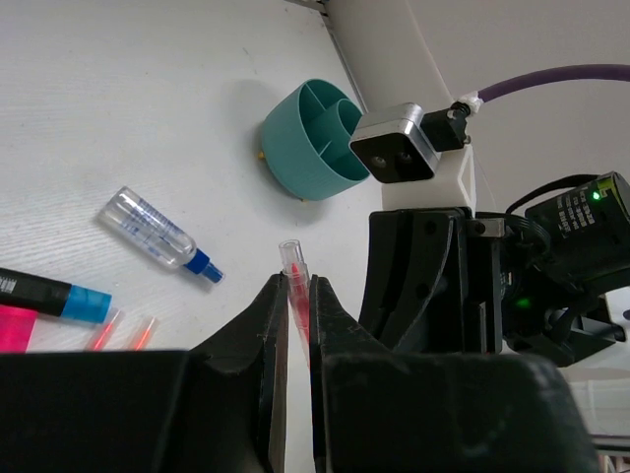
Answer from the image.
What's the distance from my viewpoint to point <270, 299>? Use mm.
115 millimeters.
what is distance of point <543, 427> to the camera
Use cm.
3.0 centimeters.
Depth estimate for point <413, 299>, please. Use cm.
19.4 centimeters.
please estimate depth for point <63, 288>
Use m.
0.302 meters.
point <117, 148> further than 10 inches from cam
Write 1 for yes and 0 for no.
1
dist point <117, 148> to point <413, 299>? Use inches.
13.2 inches.
